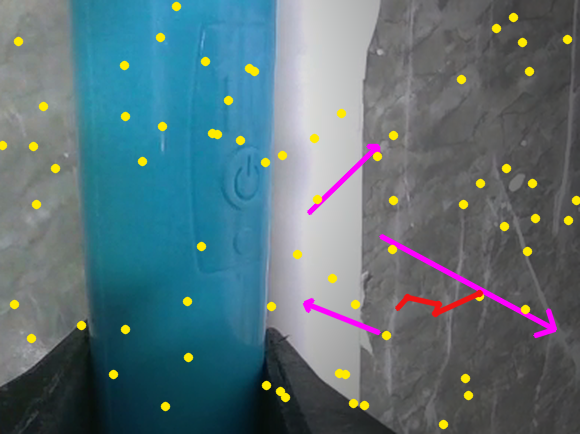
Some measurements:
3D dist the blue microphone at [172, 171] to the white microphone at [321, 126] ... 9.3 centimetres
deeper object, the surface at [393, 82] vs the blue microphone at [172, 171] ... the surface at [393, 82]
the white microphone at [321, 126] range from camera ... 18.3 centimetres
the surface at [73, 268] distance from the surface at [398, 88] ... 12.9 centimetres
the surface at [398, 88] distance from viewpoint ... 23.7 centimetres
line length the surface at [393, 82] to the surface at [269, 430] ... 16.0 centimetres
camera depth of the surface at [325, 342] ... 20.2 centimetres
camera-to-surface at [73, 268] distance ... 19.3 centimetres
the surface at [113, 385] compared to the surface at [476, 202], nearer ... the surface at [113, 385]
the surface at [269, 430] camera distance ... 10.4 centimetres
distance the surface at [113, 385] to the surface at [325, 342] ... 10.5 centimetres
